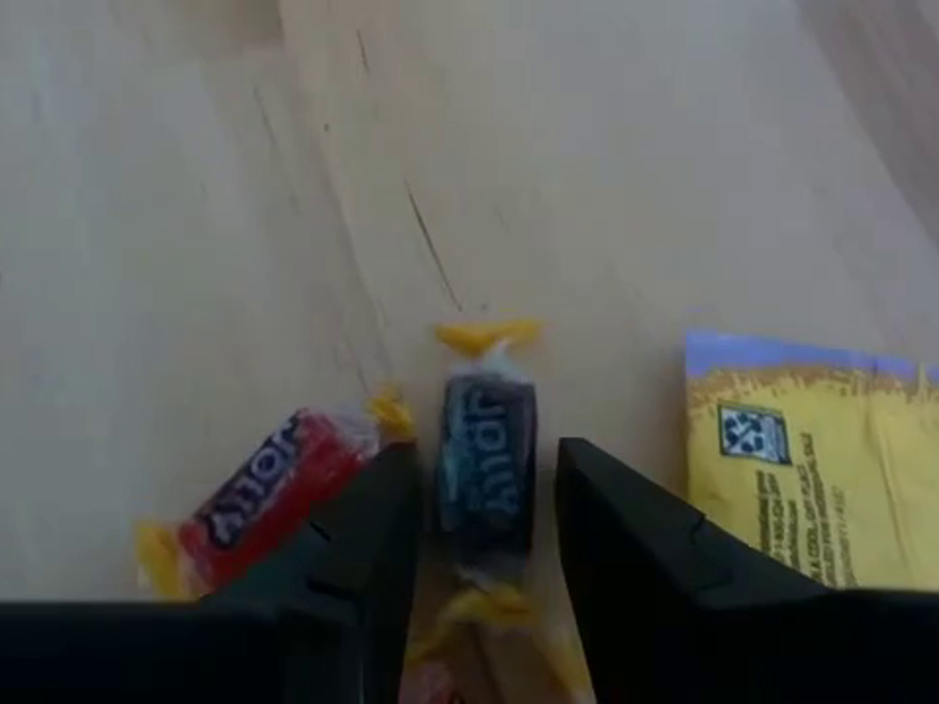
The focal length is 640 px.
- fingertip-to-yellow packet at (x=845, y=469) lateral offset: Right by 6.0 cm.
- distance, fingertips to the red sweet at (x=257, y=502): 3.6 cm.
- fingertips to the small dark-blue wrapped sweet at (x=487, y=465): 1.1 cm.
